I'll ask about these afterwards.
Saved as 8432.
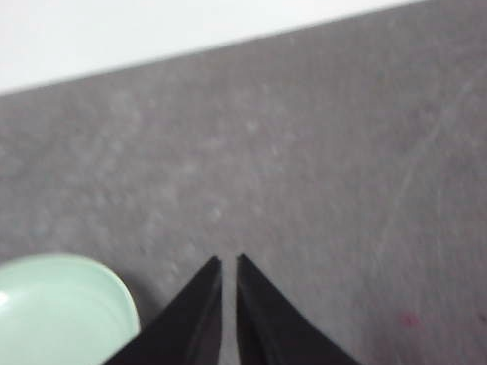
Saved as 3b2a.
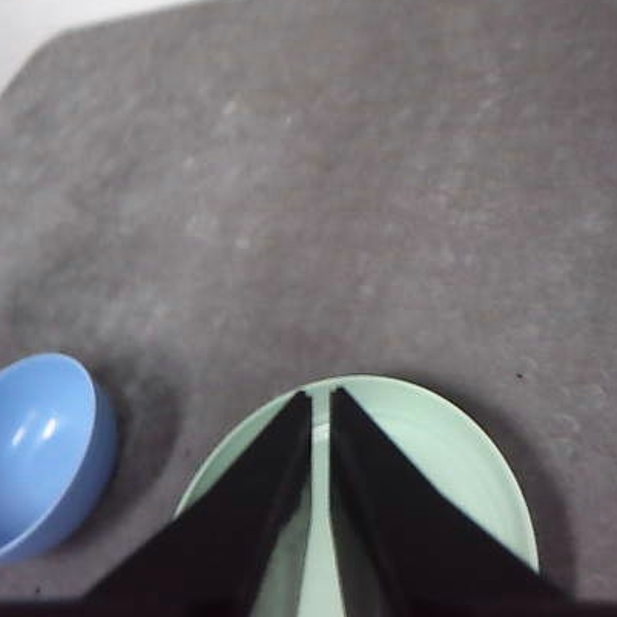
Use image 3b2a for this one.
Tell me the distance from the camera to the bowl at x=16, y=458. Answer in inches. 19.2
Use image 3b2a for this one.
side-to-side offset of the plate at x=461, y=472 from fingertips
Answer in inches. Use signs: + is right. 2.8
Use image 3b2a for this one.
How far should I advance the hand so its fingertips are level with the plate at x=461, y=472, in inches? 7.1
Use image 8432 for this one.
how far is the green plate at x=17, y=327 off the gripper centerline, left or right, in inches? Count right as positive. -5.8
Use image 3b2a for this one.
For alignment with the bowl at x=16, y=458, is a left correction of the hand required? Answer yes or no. Yes.
